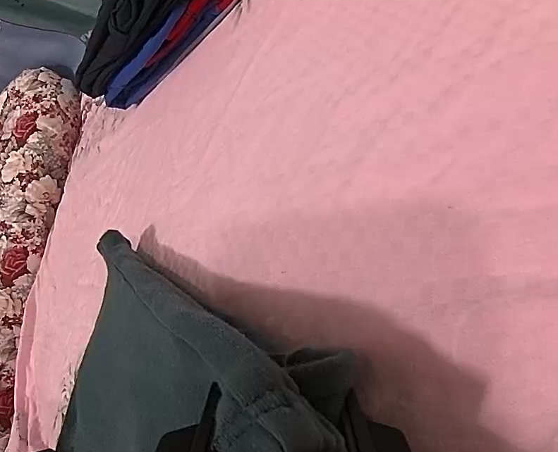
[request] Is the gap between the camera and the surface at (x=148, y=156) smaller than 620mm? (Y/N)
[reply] Y
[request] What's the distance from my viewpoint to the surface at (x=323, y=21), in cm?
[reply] approximately 22.3cm
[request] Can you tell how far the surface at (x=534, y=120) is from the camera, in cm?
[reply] approximately 10.6cm
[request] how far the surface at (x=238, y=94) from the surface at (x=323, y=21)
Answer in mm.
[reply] approximately 75mm
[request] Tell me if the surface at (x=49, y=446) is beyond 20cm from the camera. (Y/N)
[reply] Y
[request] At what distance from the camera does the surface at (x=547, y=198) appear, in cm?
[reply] approximately 9.6cm
